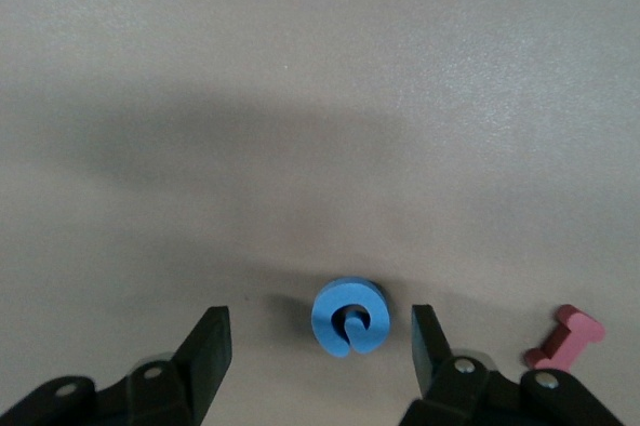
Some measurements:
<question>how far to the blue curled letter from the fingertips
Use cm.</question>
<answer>1.2 centimetres</answer>
